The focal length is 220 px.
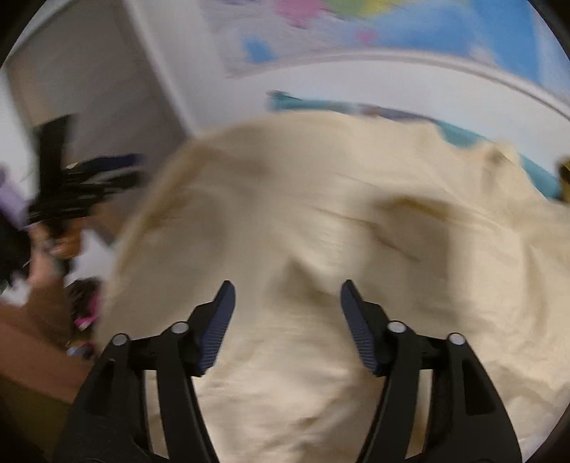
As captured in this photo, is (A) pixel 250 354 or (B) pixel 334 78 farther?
(B) pixel 334 78

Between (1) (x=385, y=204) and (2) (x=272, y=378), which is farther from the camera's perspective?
(1) (x=385, y=204)

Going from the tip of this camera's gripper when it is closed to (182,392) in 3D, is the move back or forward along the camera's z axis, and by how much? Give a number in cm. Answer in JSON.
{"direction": "back", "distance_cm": 8.5}

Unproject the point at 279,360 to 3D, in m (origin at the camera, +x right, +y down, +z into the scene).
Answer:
(-0.005, 0.083, 0.125)

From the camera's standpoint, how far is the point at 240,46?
389 mm

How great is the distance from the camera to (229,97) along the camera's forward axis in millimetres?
603

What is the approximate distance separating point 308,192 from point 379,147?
0.275 ft

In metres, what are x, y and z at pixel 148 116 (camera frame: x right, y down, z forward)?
(-0.750, -0.623, 0.886)

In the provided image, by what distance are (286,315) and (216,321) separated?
0.216 ft

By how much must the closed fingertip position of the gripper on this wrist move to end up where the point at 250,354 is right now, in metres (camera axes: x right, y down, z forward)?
(-0.026, 0.047, 0.004)

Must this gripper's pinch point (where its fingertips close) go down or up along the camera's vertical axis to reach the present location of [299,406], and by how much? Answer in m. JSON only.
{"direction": "down", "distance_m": 0.072}

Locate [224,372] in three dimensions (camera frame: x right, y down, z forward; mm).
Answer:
(-45, 100, 130)

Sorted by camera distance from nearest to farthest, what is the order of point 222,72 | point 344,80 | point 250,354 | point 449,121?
point 250,354
point 449,121
point 344,80
point 222,72

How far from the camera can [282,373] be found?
4.71 inches

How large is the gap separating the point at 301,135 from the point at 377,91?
0.187m

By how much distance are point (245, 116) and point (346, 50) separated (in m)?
0.447

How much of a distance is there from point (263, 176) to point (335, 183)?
6.3cm

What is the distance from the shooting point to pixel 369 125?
19.1 cm

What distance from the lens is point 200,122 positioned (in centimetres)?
97.3

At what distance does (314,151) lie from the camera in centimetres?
18.4

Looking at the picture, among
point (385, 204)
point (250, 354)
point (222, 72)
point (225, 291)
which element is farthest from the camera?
point (222, 72)

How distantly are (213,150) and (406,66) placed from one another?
10.87 inches

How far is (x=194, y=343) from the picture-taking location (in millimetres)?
69

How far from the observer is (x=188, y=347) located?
6.7cm

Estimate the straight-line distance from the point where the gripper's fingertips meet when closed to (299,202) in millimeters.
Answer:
73

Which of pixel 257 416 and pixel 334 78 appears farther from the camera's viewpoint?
pixel 334 78

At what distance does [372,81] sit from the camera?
0.836 feet
